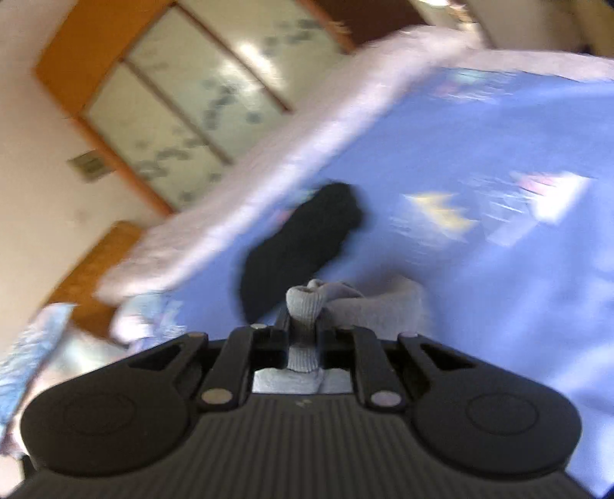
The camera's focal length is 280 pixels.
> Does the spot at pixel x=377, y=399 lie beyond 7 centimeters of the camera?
no
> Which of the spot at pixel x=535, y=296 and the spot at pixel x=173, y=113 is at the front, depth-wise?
the spot at pixel x=535, y=296
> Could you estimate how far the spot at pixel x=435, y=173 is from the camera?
43.0 centimeters
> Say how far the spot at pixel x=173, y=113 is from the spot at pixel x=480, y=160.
227.1 centimeters
